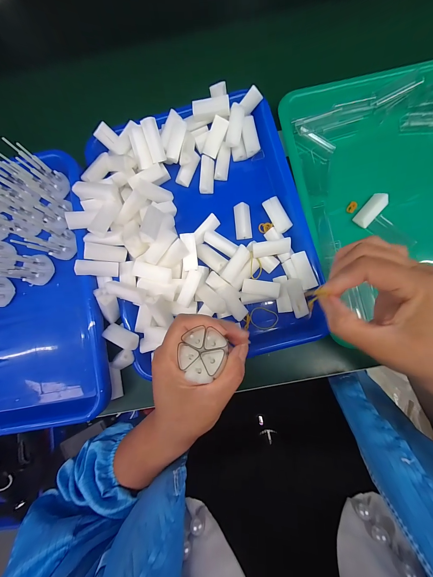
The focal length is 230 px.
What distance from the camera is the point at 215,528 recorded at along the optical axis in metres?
0.159

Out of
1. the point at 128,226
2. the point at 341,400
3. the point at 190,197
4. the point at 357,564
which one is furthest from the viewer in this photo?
the point at 190,197

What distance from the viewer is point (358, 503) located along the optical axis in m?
0.166

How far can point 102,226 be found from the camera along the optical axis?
26.8 centimetres

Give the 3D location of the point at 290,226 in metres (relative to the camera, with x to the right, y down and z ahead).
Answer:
(0.094, -0.079, 0.293)

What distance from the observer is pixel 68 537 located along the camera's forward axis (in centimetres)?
20.2

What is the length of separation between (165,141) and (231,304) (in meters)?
0.222

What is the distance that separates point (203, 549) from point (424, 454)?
20.1 cm

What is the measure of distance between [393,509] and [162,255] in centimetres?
28.5

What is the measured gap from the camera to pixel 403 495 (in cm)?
15.8

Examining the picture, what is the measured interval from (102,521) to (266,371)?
225 mm

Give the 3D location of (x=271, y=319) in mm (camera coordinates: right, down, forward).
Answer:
(71, 40, 297)

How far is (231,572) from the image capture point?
0.463ft

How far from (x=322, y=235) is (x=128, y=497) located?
0.359 m

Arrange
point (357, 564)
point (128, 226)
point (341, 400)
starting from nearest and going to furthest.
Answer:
point (357, 564) → point (341, 400) → point (128, 226)

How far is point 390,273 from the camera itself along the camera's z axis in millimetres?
158

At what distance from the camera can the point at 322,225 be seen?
0.305 meters

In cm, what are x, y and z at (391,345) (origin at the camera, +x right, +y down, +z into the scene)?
(12.0, 3.9, 15.8)

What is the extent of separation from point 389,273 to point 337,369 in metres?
0.184

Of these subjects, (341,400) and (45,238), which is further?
(45,238)

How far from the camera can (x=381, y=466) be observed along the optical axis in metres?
0.175

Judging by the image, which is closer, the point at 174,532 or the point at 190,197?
the point at 174,532
